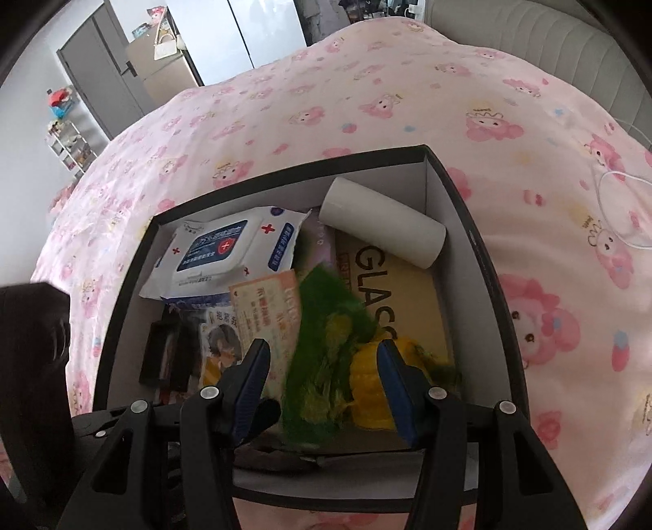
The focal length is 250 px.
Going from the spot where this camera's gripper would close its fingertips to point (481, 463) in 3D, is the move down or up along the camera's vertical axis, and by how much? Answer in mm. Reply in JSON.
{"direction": "down", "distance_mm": 24}

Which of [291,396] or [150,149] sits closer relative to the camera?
[291,396]

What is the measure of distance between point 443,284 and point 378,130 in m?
0.264

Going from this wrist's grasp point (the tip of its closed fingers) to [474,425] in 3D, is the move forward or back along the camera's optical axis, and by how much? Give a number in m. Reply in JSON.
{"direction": "back", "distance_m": 0.068}

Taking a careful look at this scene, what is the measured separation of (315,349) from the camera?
0.141 m

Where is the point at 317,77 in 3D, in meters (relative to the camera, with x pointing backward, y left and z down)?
(-0.547, 0.016, -0.573)

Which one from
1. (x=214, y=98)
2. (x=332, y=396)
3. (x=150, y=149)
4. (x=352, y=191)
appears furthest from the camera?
(x=214, y=98)

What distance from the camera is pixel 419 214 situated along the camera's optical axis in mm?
186

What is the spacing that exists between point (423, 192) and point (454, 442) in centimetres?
21.0

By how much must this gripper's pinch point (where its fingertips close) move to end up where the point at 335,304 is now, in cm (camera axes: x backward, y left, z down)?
(-2.4, -0.7, -2.1)

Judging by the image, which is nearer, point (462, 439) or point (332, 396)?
point (462, 439)

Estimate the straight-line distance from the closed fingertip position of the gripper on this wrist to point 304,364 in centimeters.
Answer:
1.7

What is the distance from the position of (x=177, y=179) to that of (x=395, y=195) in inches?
17.04

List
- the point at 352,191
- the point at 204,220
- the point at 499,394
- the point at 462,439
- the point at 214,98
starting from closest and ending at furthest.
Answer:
the point at 462,439, the point at 499,394, the point at 352,191, the point at 204,220, the point at 214,98

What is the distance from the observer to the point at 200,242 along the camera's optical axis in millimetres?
209

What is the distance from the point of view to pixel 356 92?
407 mm

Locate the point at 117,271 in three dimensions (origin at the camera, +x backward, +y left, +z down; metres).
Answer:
(-0.336, 0.364, -0.013)

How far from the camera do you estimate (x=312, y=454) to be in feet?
0.528

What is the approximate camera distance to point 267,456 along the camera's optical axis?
13.3cm

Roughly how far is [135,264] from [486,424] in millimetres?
295

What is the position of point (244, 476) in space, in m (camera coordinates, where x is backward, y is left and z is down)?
(-0.125, 0.053, 0.133)

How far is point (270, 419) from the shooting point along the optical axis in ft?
0.413

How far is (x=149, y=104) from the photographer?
156.7 centimetres

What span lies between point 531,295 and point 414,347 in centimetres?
11.1

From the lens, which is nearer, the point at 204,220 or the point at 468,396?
the point at 468,396

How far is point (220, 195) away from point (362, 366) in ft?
0.647

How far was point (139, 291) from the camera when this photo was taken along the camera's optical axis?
0.207 metres
